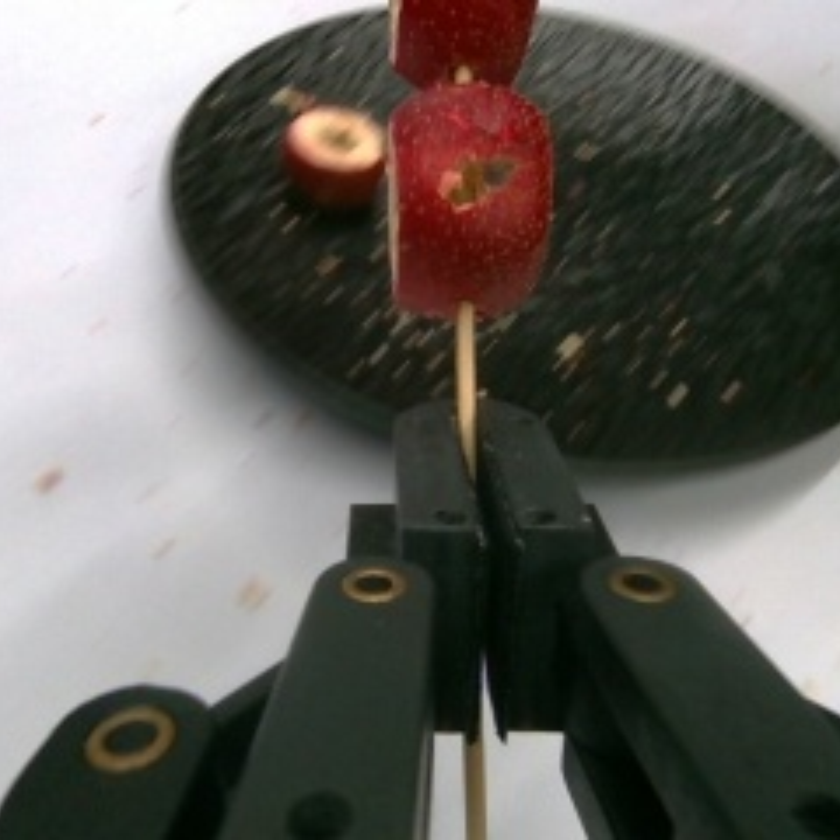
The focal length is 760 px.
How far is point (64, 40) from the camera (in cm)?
28.5
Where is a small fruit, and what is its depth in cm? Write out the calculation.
Pixel: (470, 155)
Edges: (469, 85), (469, 299)
Apparent span = 299 - 85 = 214 px
Physical span ~ 2.5 cm
Depth = focal length * physical span / apparent span = 760 * 2.5 / 214 = 8.9 cm
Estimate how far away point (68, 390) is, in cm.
18.7
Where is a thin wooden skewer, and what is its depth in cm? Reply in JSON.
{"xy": [470, 355], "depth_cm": 9.9}
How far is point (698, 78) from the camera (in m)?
0.268
